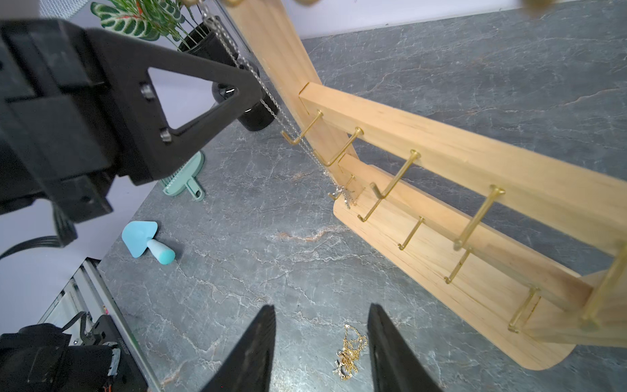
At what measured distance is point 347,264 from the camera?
290 millimetres

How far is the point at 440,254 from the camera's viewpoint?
0.24 metres

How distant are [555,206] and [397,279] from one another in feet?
0.63

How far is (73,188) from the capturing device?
0.09 m

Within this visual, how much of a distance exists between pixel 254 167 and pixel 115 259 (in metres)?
0.38

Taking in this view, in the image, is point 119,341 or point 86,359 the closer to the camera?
point 86,359

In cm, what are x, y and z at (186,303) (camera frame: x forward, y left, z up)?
(37.5, 20.4, -16.1)

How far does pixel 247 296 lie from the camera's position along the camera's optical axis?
13.08 inches

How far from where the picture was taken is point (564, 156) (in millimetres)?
238

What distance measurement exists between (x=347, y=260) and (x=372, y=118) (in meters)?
0.20

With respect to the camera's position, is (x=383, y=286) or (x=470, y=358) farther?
(x=383, y=286)

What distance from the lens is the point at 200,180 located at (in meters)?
0.51

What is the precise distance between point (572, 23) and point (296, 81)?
42.1 centimetres

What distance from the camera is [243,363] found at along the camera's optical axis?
0.07 metres

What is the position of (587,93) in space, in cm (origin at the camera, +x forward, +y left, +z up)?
(25.4, -32.1, 11.2)

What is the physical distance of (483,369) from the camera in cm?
19.8

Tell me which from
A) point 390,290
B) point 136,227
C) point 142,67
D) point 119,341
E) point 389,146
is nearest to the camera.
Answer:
point 142,67

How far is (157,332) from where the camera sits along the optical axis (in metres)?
0.37

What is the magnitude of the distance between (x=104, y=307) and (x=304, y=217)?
439mm

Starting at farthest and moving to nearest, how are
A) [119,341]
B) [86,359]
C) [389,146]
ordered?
[119,341] > [86,359] > [389,146]

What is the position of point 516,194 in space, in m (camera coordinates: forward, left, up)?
(0.092, -0.085, 0.001)

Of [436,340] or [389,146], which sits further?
[436,340]

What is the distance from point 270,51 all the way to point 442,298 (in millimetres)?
252
